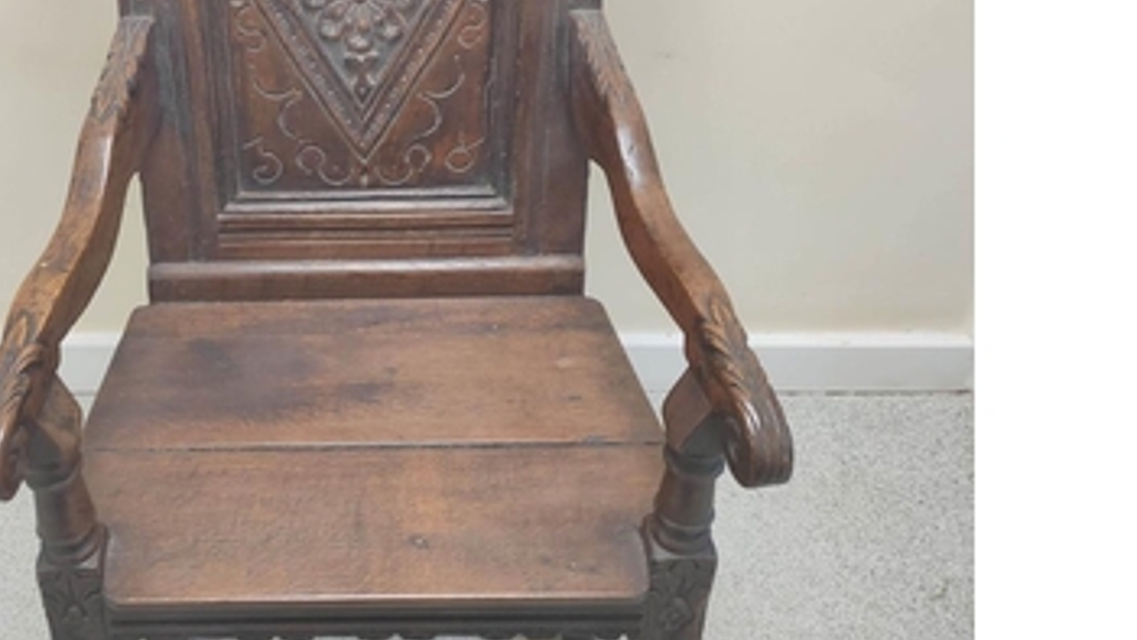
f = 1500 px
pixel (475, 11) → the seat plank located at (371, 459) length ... 0.45 m
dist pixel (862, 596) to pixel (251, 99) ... 0.89 m
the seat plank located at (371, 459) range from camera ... 1.31 m
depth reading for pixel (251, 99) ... 1.50 m
